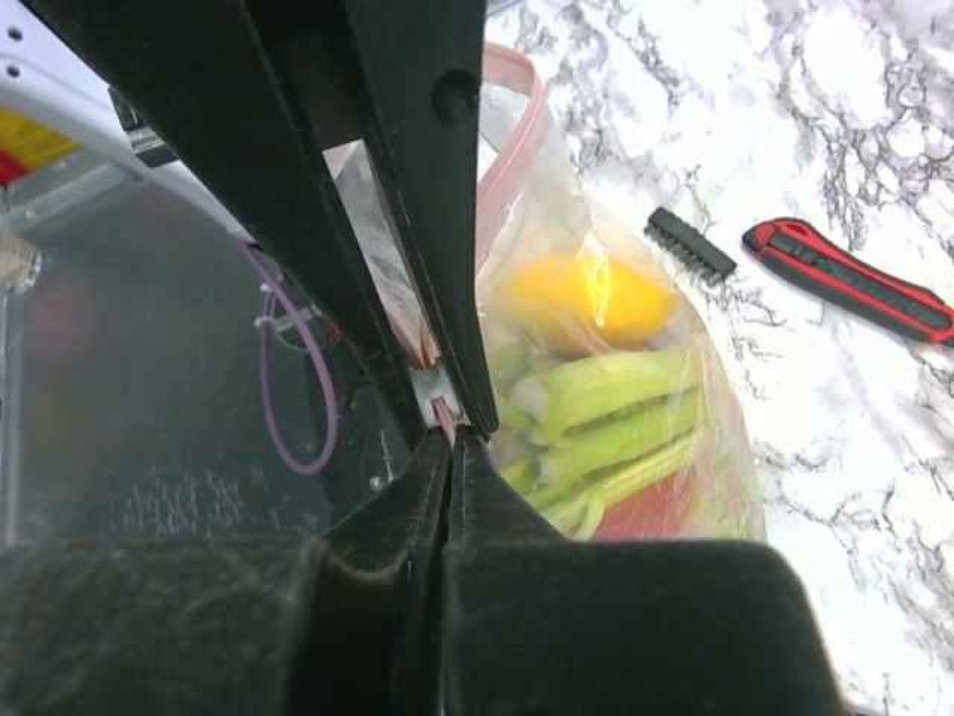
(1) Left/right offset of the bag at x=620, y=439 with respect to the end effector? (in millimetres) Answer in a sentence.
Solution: The lateral offset of the bag from the gripper fingertips is 54 mm right.
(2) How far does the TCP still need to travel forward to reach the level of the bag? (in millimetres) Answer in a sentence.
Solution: Counting only the direction the gripper points, the bag is ahead of the jaw tips by 28 mm.
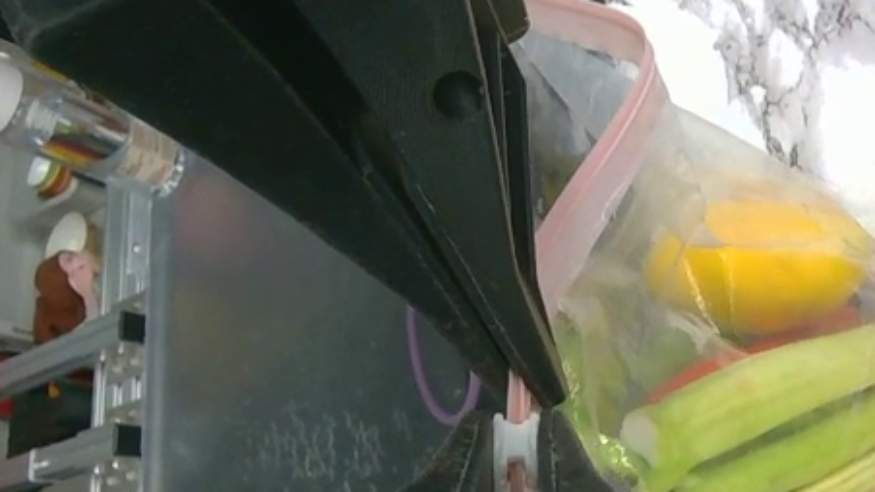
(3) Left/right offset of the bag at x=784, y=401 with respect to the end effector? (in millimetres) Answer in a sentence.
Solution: The lateral offset of the bag from the gripper fingertips is 74 mm right.
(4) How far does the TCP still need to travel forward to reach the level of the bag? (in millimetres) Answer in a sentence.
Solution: Counting only the direction the gripper points, the bag is ahead of the jaw tips by 42 mm.
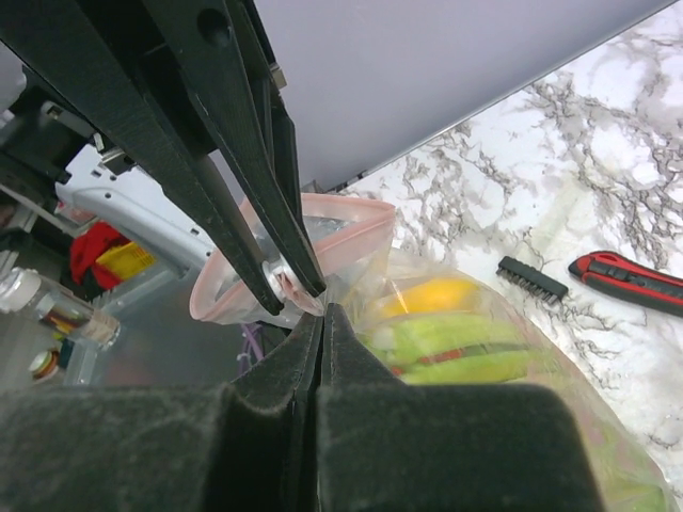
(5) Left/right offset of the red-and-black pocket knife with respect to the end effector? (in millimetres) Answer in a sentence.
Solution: The lateral offset of the red-and-black pocket knife from the gripper fingertips is 257 mm right.
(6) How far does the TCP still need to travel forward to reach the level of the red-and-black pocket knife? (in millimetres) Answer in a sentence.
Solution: Counting only the direction the gripper points, the red-and-black pocket knife is ahead of the jaw tips by 163 mm.
